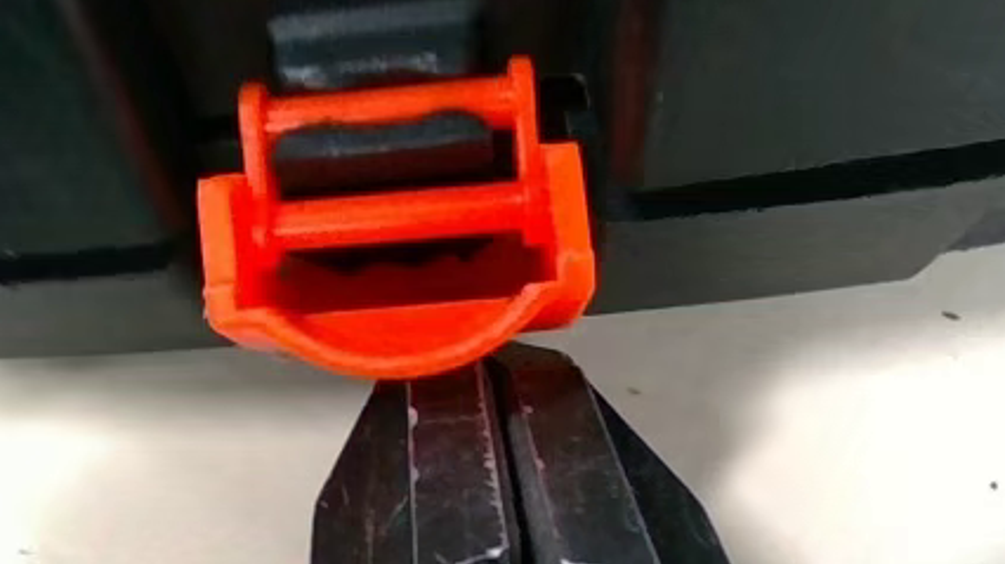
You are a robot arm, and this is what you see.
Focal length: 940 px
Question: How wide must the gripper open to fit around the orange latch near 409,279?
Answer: 2.7 cm.

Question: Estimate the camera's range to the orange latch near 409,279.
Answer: 7.2 cm.

